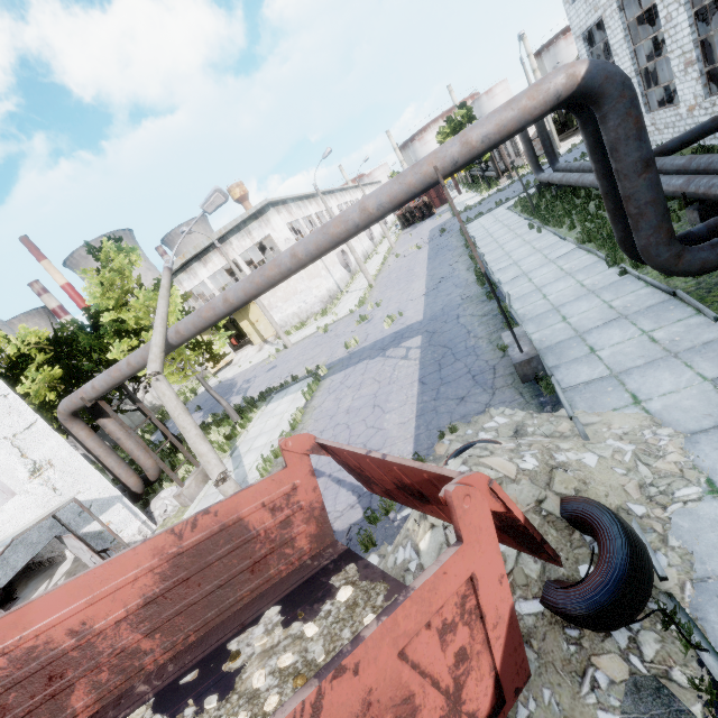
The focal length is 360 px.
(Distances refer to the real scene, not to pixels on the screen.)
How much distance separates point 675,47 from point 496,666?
22.1 meters

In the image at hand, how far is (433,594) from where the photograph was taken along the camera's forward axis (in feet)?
7.80

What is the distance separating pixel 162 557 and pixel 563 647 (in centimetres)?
452

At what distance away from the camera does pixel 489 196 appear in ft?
120

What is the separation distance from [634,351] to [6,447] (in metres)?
16.3

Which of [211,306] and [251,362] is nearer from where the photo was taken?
[211,306]

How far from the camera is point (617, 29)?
17172 mm

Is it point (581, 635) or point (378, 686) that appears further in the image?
point (581, 635)

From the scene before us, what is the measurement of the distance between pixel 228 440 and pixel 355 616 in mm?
13990

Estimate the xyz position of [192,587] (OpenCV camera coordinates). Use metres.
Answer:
(-1.97, 2.70, 4.25)

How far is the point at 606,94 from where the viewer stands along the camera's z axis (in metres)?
5.91

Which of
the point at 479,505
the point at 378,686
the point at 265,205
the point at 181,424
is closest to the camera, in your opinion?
the point at 378,686

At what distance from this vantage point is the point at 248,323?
34.5 meters

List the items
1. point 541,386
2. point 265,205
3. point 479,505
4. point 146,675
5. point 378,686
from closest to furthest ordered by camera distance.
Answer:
point 378,686
point 479,505
point 146,675
point 541,386
point 265,205

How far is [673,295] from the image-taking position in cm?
810

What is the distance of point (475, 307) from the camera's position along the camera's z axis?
13930mm

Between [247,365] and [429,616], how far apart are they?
1198 inches

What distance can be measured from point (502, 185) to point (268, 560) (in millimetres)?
43157

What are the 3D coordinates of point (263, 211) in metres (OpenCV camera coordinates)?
(-7.85, -12.08, 29.39)

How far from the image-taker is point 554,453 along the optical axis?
5496 mm

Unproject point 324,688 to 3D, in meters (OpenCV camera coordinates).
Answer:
(-0.18, 1.73, 1.88)

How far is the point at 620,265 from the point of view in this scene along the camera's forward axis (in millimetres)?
10281

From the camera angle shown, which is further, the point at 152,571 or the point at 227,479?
the point at 227,479
